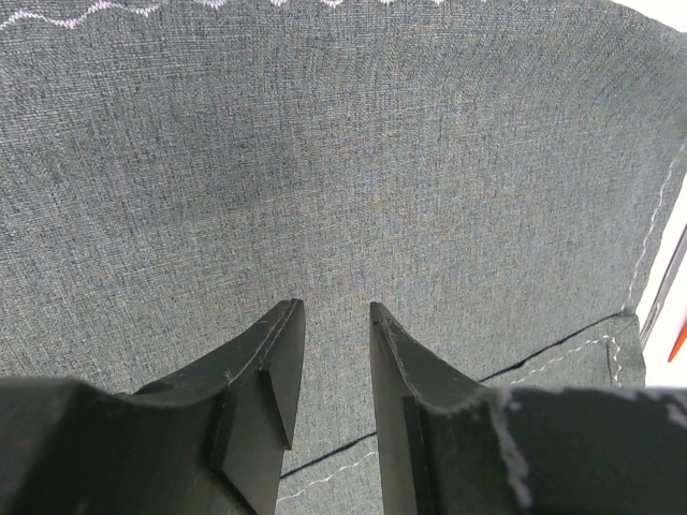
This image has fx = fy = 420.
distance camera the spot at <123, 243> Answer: Roughly 171 mm from the viewpoint.
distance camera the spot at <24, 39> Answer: Roughly 131 mm from the viewpoint.
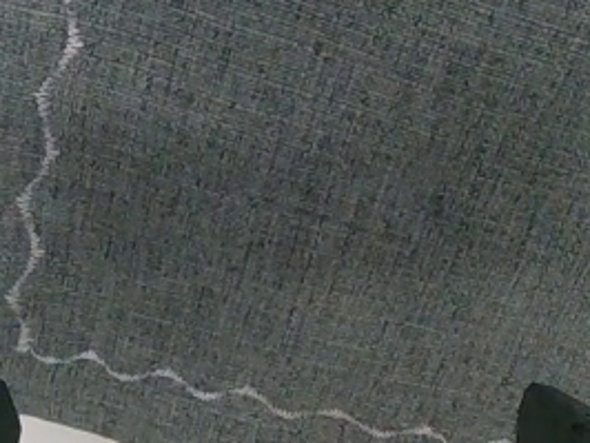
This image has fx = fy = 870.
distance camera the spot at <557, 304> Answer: Roughly 202 mm from the viewpoint.
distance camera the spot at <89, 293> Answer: Roughly 195 mm from the viewpoint.
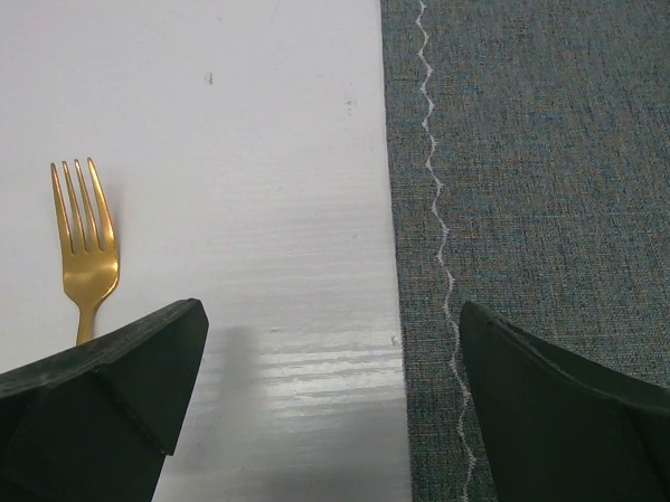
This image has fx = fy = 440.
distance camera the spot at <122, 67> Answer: Roughly 233 mm from the viewpoint.
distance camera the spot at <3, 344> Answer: Roughly 183 mm from the viewpoint.
